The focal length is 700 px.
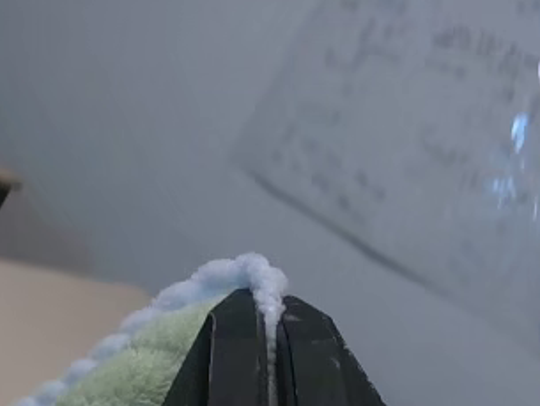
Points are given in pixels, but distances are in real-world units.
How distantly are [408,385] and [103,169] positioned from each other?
0.902m

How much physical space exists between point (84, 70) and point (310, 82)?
650 mm

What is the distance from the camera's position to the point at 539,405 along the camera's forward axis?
3.989ft

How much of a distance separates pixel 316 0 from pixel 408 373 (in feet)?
2.643

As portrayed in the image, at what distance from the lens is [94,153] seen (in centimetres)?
175.7

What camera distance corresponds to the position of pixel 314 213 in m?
1.465

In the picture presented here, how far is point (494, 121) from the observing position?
1350 mm

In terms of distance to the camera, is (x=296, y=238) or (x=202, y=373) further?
(x=296, y=238)

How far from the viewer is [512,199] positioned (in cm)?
131.0

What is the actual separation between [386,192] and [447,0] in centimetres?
39.1

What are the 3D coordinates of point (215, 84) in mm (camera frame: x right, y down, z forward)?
(-130, -273, 1631)

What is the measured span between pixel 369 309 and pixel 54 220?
0.870 metres

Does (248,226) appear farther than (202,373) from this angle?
Yes

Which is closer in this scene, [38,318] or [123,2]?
[38,318]

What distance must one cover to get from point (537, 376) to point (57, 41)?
4.679 ft

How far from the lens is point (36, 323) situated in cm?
78.0

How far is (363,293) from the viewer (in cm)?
138.8

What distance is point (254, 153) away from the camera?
1.553 meters

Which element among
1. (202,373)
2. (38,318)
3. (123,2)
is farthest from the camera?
(123,2)

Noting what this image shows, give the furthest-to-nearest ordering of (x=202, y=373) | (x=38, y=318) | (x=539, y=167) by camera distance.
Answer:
(x=539, y=167)
(x=38, y=318)
(x=202, y=373)

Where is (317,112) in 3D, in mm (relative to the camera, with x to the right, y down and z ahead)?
(97, -188, 1504)

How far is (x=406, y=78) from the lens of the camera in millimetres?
1436

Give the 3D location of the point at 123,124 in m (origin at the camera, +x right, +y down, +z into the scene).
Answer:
(-0.369, -0.194, 1.730)
